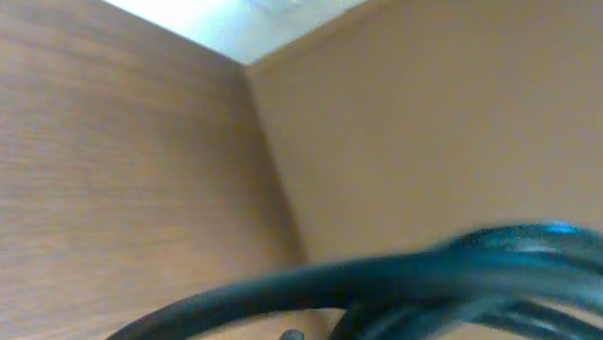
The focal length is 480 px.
Tell me the distance from the viewpoint to the surface at 373,239. A rough figure will do. approx. 86 cm
What's the camera's distance to the surface at 404,141? A rough figure will do. approx. 84 cm
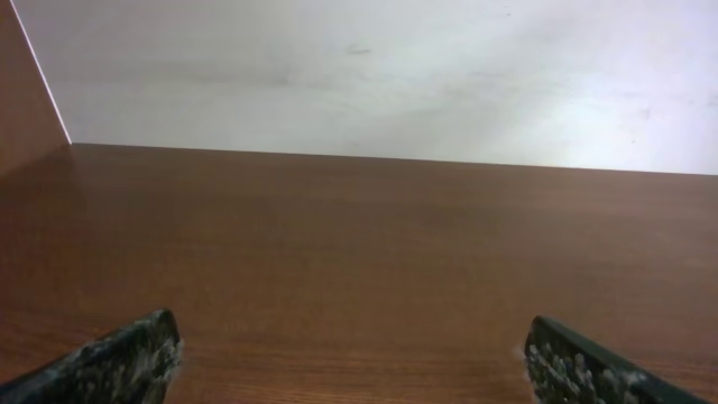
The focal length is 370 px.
Tell me the distance from the viewpoint to the surface at 456,228. A rough figure will do. approx. 45 cm
What's the camera's distance to the surface at 248,329? A rough figure will do. approx. 31 cm
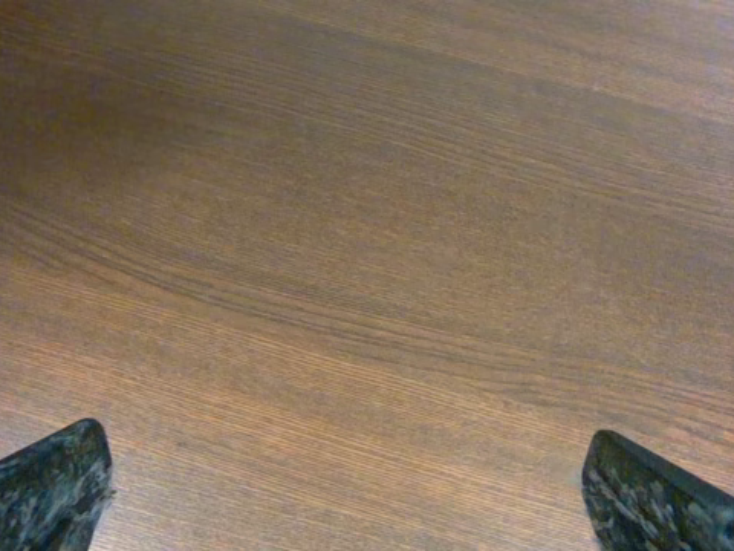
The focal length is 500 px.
Tell me the distance from the viewpoint to the surface at 360,158. A rough figure will do. approx. 41 cm
What's the camera's distance to the surface at 349,306? A rough figure will do. approx. 37 cm
